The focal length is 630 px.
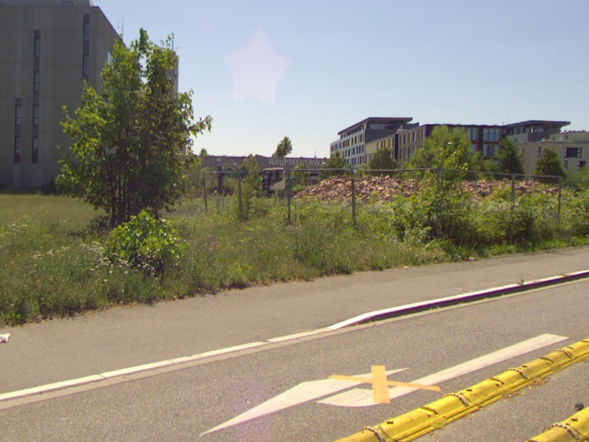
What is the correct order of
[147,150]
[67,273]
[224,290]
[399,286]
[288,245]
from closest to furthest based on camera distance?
[67,273] < [224,290] < [399,286] < [288,245] < [147,150]

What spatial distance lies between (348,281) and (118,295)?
3889 millimetres

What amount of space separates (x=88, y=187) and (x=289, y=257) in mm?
7594

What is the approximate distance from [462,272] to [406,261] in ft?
4.24

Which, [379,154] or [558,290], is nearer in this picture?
[558,290]

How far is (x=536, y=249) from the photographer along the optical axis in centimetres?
1718

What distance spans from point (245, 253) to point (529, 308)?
13.9 ft

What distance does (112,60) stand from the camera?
53.0 feet

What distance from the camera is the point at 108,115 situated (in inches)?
640

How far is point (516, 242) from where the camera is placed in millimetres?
17551

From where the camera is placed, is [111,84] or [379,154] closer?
[111,84]

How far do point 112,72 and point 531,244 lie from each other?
1183 cm

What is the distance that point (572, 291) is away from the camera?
10818 millimetres

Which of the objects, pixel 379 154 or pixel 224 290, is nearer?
pixel 224 290

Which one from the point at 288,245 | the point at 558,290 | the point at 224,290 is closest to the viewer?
the point at 224,290

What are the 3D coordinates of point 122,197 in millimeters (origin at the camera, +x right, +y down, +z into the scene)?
(-4708, -608, 16642)

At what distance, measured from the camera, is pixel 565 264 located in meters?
14.1

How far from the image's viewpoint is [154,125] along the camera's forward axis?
16.4m

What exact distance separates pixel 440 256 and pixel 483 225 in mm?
3271

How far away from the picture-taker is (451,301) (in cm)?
917

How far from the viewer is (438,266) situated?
12685mm

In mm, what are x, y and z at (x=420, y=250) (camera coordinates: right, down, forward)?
(2523, 567, 13330)

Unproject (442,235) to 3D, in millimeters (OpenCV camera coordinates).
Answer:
(3313, 290, 14953)
